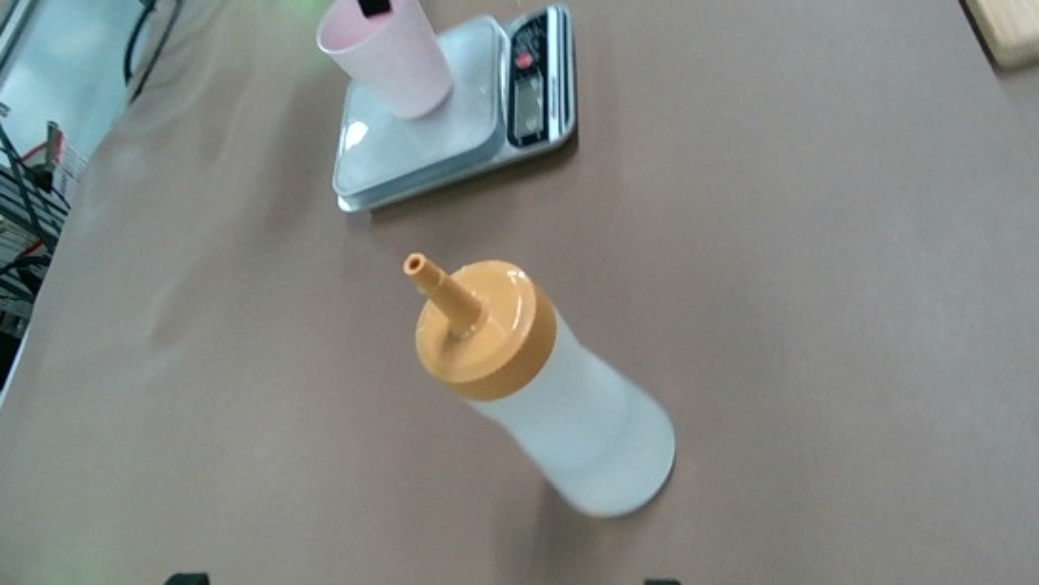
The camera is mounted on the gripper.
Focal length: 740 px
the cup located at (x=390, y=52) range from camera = 50.8 cm
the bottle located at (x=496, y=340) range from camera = 26.7 cm
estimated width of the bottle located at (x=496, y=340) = 4.7 cm
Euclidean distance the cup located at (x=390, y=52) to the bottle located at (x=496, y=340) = 31.8 cm
